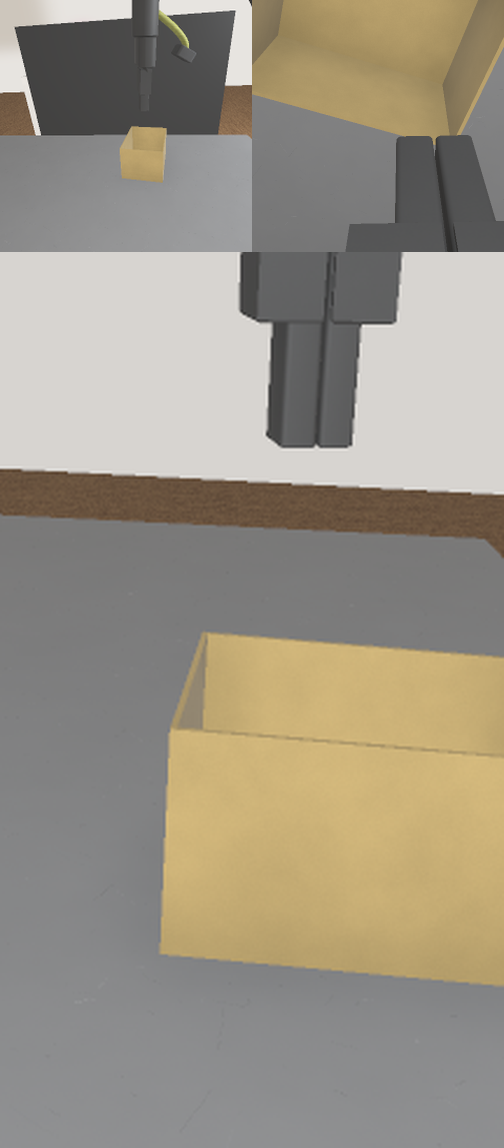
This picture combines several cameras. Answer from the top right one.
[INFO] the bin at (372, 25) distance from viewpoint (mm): 294
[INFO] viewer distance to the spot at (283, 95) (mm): 240
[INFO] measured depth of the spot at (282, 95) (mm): 239
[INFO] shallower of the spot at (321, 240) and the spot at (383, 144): spot at (383, 144)
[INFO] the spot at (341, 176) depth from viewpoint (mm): 385
